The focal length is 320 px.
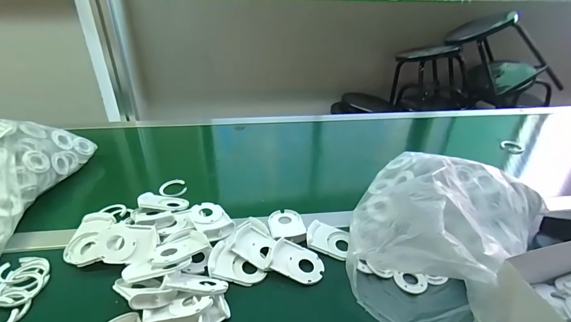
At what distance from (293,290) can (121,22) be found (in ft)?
5.358

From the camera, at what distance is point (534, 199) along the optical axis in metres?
0.517

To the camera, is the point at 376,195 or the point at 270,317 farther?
the point at 376,195

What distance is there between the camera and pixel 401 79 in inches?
73.45

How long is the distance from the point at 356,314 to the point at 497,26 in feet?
5.479

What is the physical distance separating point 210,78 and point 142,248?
167.9cm

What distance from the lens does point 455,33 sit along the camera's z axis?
5.362 ft

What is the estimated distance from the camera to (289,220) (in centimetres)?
55.8

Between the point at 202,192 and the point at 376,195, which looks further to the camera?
the point at 202,192

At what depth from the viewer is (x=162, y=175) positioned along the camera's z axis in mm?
2264

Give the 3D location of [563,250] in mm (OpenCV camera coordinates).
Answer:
(385, 123, 437)

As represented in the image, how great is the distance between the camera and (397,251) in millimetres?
410

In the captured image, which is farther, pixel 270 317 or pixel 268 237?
pixel 268 237

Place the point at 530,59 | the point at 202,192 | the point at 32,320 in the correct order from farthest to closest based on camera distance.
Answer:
the point at 202,192, the point at 530,59, the point at 32,320

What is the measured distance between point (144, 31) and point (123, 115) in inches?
38.68

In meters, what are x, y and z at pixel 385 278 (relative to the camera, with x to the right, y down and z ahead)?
(0.144, 0.169, 0.454)

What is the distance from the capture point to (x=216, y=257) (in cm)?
46.3

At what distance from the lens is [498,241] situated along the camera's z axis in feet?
1.379

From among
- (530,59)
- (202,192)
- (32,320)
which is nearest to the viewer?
(32,320)

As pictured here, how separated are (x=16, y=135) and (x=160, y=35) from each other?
4.360 ft

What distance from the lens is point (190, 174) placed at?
230.7 centimetres

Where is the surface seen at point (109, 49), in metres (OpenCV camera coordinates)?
(-0.457, -0.291, 0.822)

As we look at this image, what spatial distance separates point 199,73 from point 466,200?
1.792 meters
